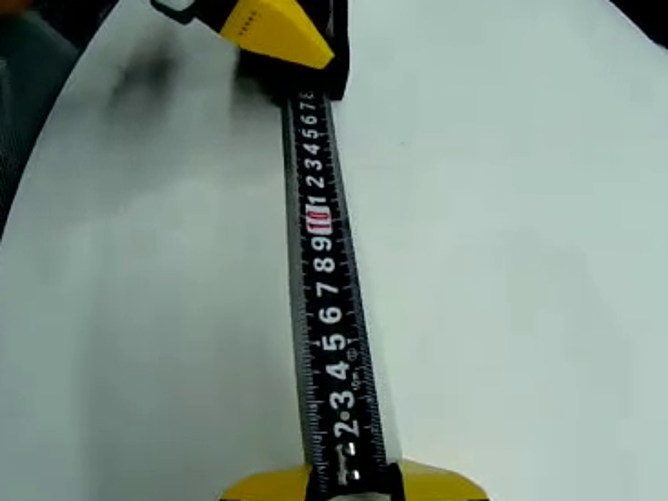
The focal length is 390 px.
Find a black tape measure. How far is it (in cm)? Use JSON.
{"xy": [334, 359], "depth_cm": 12.5}
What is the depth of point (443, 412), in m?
0.131
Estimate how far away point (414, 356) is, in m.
0.140
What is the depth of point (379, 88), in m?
0.195
